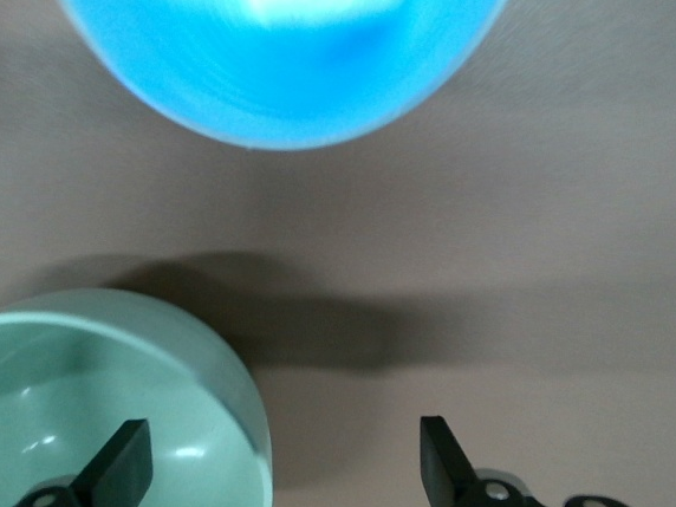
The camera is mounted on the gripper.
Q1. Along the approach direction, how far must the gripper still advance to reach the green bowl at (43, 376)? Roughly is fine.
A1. 4 centimeters

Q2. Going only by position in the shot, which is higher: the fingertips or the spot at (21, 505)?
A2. The fingertips

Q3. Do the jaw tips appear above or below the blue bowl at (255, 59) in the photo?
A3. Below

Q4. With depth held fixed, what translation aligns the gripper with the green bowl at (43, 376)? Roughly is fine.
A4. Left: 11 centimeters, up: 0 centimeters

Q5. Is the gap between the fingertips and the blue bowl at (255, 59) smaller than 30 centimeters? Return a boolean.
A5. True

